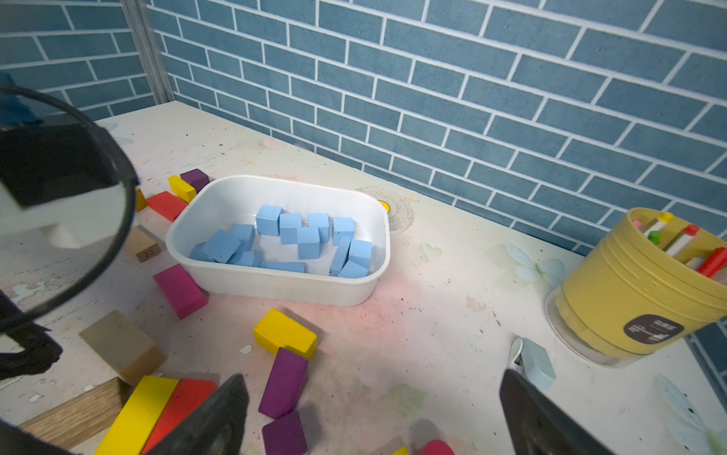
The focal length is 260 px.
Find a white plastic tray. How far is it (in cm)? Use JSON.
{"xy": [275, 291], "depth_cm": 30.0}
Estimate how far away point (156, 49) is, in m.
0.623
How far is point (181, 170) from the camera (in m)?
0.469
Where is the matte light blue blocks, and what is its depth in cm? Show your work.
Position in the image: (291, 234)
Edge pixels: (290, 214), (290, 244)
Size in pixels = 244 - 214 = 30 px
Actual size: about 4.2 cm
Depth = focal length * actual size / size in pixels = 260 * 4.2 / 30 = 36.4 cm
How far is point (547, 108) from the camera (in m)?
0.409
